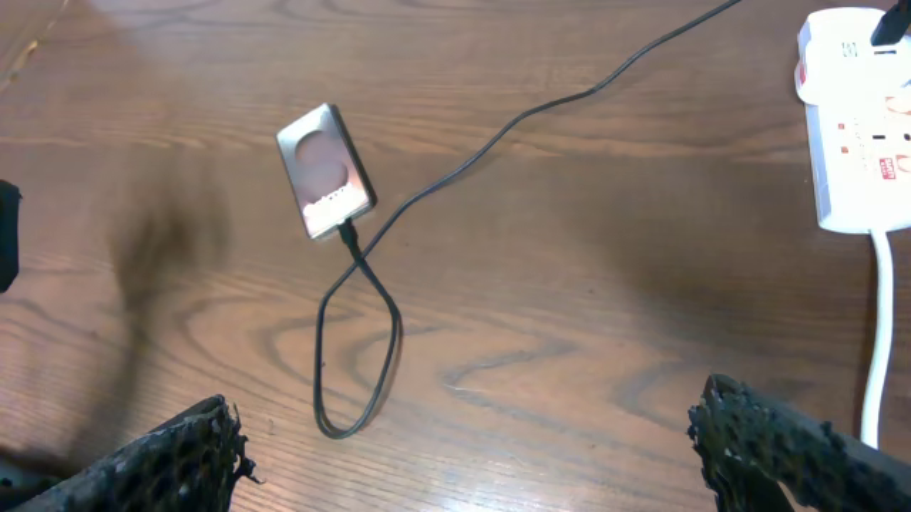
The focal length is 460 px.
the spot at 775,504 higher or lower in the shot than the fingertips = lower
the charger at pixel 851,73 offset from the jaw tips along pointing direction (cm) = 29.3
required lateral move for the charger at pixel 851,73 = right
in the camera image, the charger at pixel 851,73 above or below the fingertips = above
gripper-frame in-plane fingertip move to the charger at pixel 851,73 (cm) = 29.4 right and 5.2 up
